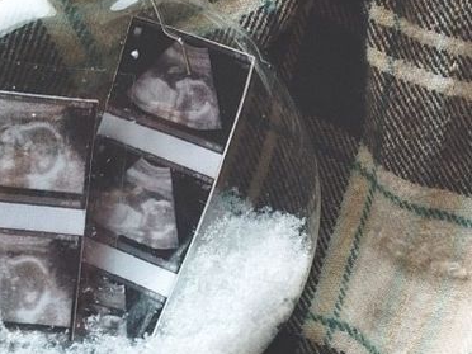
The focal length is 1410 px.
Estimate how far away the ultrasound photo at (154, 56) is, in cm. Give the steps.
Endpoints: (118, 63), (240, 105)
Real span ≈ 2.3 cm
Span in the image = √((240 − 118)² + (105 − 63)²) = 129 px
Depth = focal length × real span ÷ span in the image = 1410 × 2.3 ÷ 129 = 25.1 cm
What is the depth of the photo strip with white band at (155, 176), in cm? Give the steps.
Endpoints: (183, 33), (85, 329)
Real span ≈ 5.5 cm
Span in the image = √((183 − 85)² + (329 − 33)²) = 312 px
Depth = focal length × real span ÷ span in the image = 1410 × 5.5 ÷ 312 = 24.9 cm
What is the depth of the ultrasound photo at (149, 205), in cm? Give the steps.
Endpoints: (92, 164), (204, 210)
Real span ≈ 2.1 cm
Span in the image = √((204 − 92)² + (210 − 164)²) = 121 px
Depth = focal length × real span ÷ span in the image = 1410 × 2.1 ÷ 121 = 24.5 cm
